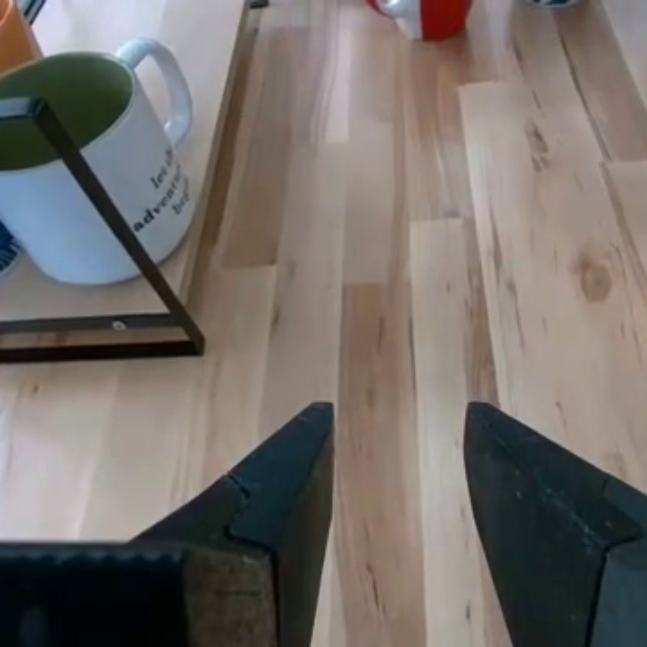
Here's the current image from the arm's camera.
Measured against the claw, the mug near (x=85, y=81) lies left.
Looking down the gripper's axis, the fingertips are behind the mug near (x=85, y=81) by 23.3 cm.
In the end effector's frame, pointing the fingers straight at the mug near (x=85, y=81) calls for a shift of 15.3 cm to the left and 7.4 cm up.
